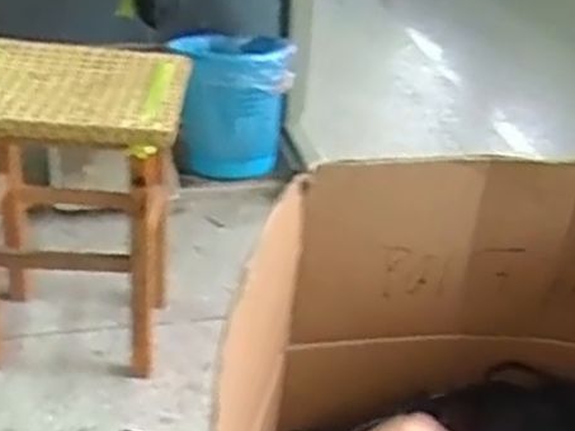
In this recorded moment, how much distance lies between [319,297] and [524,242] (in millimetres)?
251

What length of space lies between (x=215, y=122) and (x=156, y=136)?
80.7 centimetres

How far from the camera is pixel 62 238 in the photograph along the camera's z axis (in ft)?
6.40

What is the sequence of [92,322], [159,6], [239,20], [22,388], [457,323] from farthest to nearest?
[239,20] > [159,6] > [92,322] > [22,388] > [457,323]

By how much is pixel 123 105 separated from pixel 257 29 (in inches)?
34.53

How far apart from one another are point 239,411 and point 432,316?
0.846ft

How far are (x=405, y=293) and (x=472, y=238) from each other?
0.336 ft

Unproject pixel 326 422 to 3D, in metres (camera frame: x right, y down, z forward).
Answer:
(0.052, 0.273, 1.151)

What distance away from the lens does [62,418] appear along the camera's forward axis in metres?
1.44

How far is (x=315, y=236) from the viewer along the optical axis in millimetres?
971

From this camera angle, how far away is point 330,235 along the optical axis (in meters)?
0.98

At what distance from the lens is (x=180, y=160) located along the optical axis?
2071mm

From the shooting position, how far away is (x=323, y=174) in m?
0.93

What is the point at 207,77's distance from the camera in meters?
2.00

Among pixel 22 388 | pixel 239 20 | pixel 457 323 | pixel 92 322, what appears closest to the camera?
pixel 457 323

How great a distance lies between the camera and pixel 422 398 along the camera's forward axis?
1108 millimetres

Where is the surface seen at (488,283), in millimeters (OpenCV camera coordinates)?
(243, 82, 1056)

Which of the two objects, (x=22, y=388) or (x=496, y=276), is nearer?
(x=496, y=276)

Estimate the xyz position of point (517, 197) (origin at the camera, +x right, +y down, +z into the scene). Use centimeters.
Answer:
(26.1, -2.1, 99.2)

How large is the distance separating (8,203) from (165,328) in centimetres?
36.6

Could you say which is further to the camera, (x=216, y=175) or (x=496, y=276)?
(x=216, y=175)

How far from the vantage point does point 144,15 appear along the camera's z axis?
184.5 cm

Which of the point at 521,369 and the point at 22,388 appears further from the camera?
the point at 22,388
